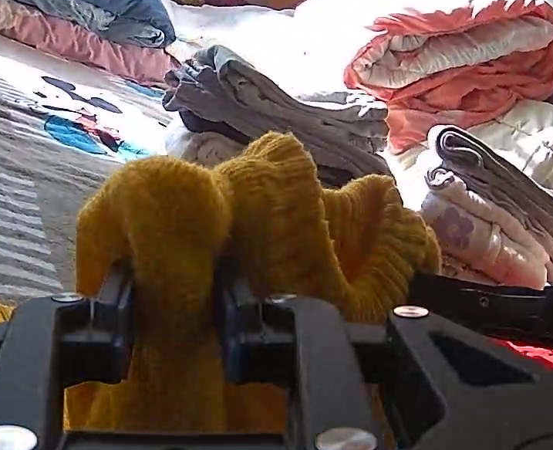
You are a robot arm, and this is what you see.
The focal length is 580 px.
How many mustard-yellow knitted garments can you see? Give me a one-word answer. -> One
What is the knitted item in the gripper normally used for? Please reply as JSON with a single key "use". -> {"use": "wearing to keep warm"}
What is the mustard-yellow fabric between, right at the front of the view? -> The black gripper's jaws
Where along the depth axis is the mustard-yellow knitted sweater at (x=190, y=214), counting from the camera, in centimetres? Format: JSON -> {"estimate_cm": 12.7}
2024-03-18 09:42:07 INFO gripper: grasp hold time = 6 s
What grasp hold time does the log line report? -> 6 s
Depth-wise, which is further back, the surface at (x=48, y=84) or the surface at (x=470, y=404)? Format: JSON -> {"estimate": "surface at (x=48, y=84)"}
